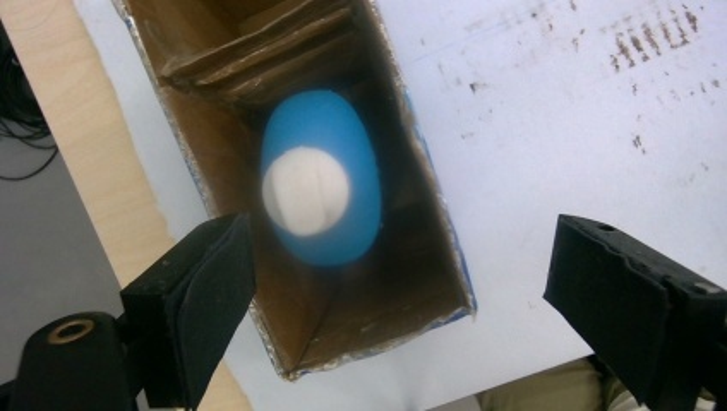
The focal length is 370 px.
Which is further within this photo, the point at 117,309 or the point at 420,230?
the point at 117,309

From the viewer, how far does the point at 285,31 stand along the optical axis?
18.5 centimetres

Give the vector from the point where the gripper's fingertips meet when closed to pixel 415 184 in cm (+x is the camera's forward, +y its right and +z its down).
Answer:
(21.2, 3.6, -2.5)

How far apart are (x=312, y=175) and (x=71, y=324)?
83 millimetres

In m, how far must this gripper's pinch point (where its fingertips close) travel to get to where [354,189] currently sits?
0.042

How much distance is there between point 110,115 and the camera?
13.97 inches

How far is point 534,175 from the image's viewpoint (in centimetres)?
31.8

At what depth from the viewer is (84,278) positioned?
1030mm

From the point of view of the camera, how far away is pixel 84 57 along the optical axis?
352 mm

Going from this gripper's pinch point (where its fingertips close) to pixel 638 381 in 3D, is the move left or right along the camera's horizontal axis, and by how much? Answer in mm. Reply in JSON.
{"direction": "right", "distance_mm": 41}

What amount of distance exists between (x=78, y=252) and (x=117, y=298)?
0.554 feet

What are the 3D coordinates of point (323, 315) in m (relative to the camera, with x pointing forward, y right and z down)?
(0.246, -0.026, 0.074)

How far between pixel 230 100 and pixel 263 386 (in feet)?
0.876

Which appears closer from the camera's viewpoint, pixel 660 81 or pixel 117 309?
pixel 660 81

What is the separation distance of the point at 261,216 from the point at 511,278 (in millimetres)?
227

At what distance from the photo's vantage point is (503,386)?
0.461 metres

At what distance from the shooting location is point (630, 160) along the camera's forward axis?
1.021 feet

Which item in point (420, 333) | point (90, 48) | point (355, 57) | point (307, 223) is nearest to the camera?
point (307, 223)

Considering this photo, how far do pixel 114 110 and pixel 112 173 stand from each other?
0.061 meters

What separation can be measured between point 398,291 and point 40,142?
1208mm

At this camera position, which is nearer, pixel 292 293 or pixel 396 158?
pixel 292 293

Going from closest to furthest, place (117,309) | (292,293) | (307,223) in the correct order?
(307,223)
(292,293)
(117,309)

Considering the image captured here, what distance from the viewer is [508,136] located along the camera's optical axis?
317 millimetres

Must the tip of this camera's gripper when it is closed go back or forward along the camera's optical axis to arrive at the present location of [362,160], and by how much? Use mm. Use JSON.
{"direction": "forward", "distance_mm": 49}

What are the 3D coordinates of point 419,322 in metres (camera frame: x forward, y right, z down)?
(0.175, 0.027, 0.056)

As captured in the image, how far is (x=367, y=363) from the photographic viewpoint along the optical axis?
34.0 centimetres

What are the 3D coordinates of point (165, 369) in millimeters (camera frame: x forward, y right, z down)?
(65, -35, 29)
